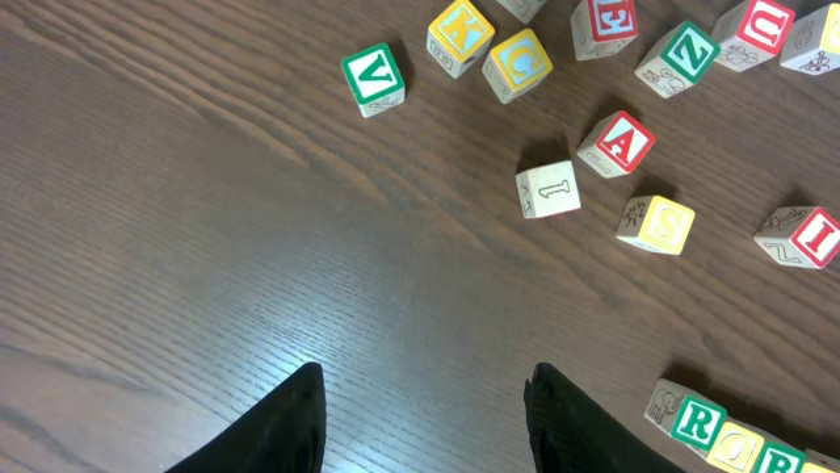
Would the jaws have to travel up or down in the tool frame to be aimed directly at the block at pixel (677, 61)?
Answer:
To aim directly at the block at pixel (677, 61), the end effector must shift, in its own frame, up.
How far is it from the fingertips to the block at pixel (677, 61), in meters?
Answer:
I estimate 0.271m.
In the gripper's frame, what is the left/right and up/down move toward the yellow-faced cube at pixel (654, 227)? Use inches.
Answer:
Go 5.7in right and 1.5in down.
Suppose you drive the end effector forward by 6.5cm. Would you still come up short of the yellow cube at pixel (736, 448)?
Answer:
yes
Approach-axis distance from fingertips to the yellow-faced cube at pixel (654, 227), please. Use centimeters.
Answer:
About 17.0cm.
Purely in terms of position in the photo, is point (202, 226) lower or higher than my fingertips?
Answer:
Point (202, 226) is higher in the photo.
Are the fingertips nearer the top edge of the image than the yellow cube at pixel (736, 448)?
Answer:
Yes.
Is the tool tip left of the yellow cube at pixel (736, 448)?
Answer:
yes
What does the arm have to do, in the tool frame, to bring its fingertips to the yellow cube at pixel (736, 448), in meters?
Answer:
It's 0.202m right, 0.169m down and 0.113m forward in the gripper's frame.
